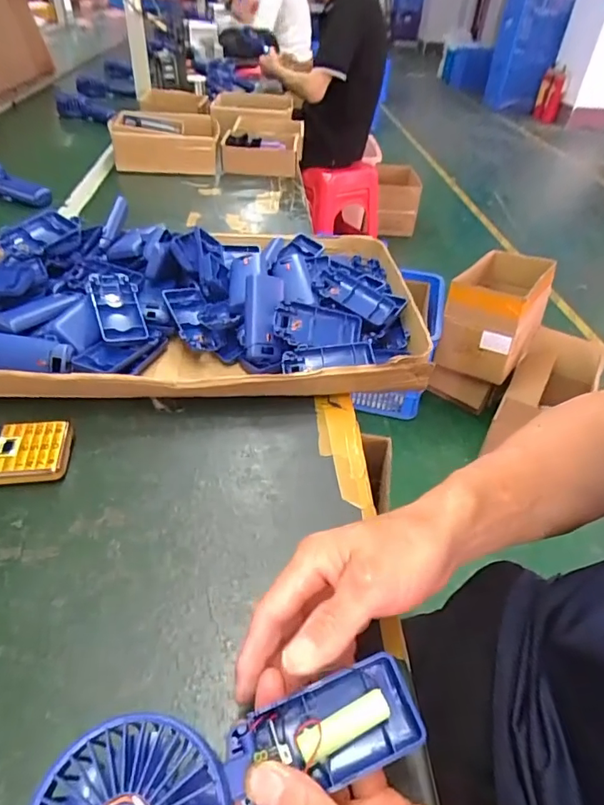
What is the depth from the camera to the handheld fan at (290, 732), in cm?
23.0
